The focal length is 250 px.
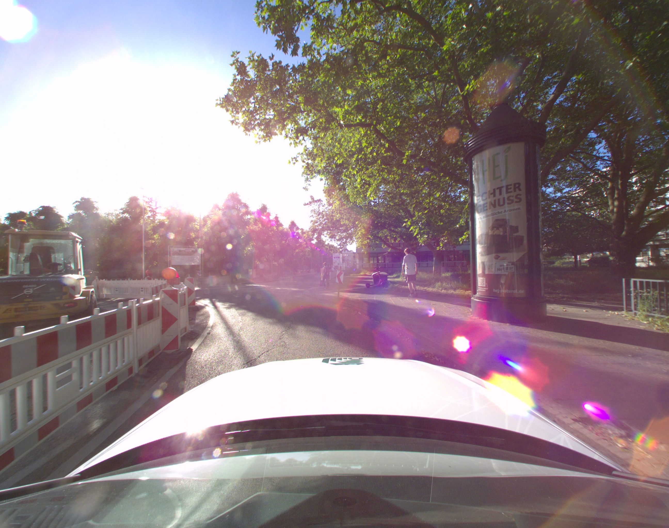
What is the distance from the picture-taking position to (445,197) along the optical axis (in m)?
8.42

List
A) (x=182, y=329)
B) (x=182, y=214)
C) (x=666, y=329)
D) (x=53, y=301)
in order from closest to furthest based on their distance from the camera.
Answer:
(x=182, y=329) → (x=666, y=329) → (x=53, y=301) → (x=182, y=214)

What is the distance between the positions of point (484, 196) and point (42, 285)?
10.7 m

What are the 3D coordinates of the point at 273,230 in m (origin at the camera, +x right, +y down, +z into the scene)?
(-8.85, -4.25, 34.01)

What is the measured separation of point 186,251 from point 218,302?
1481 cm

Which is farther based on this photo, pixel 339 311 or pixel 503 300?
pixel 339 311

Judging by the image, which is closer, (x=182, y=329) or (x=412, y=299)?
(x=182, y=329)

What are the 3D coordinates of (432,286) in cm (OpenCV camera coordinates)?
(505, 125, 1351)

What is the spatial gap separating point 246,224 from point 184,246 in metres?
6.09

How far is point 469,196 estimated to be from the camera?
6346 millimetres

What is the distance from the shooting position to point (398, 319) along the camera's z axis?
6.12 metres

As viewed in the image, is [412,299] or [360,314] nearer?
[360,314]

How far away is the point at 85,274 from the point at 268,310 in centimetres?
568

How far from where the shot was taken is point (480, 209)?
6.02 metres

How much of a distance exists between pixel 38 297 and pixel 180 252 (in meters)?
18.6

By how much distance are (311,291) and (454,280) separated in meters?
8.21

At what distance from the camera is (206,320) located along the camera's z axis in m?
7.24

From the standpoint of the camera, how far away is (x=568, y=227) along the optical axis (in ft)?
63.2

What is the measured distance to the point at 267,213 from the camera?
33775mm

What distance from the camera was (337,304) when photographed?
360 inches

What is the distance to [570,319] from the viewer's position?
18.8 ft

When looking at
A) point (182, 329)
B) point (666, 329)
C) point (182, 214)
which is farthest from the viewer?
point (182, 214)

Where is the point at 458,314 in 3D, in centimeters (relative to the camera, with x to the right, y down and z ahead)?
(314, 135, 657)
